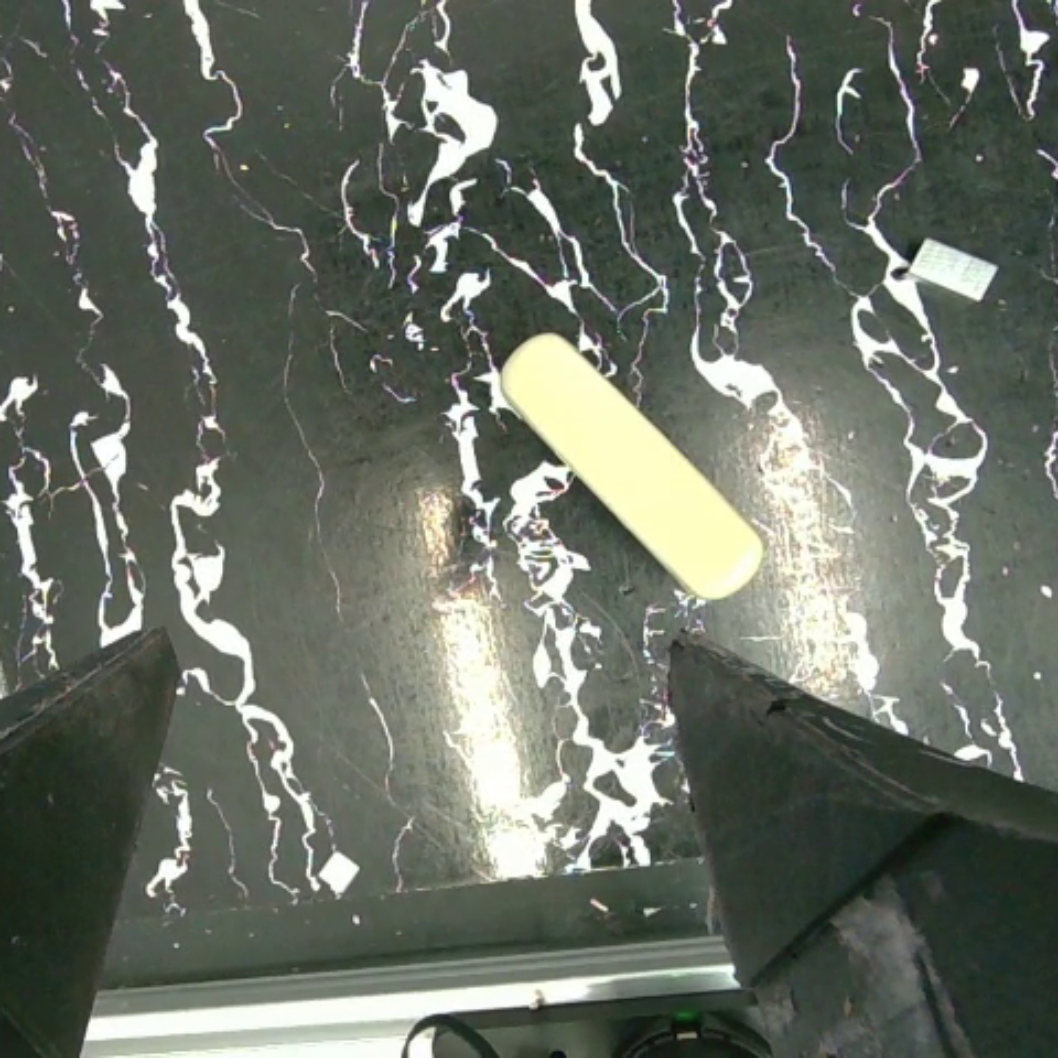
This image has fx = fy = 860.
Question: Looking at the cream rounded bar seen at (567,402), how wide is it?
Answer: around 2.7 cm

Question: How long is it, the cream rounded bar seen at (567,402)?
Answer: around 10.4 cm

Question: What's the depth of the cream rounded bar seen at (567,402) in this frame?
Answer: around 27.7 cm

